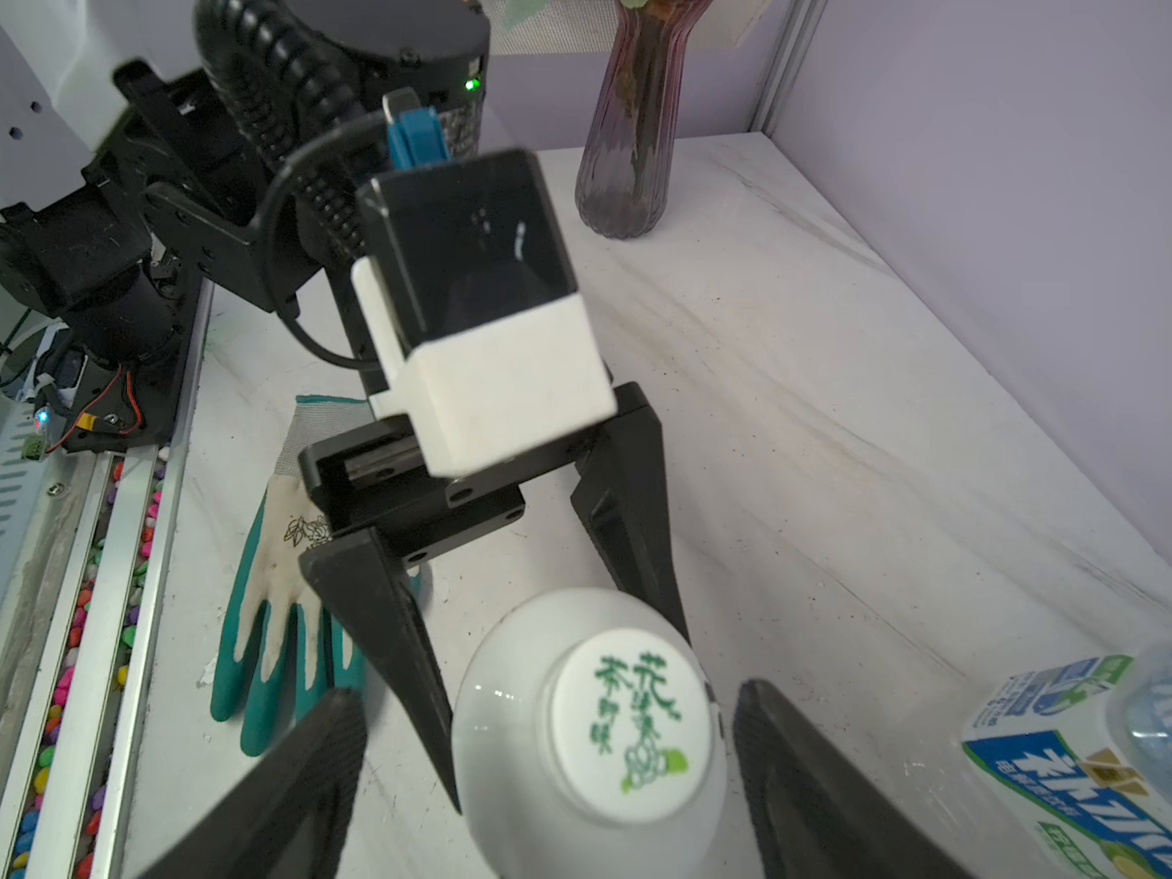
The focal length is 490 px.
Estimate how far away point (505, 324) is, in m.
0.078
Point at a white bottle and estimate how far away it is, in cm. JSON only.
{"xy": [585, 730], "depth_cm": 8.6}
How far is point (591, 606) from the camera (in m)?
0.139
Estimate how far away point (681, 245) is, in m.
0.550
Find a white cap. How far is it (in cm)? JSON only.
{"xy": [629, 703], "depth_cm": 8.8}
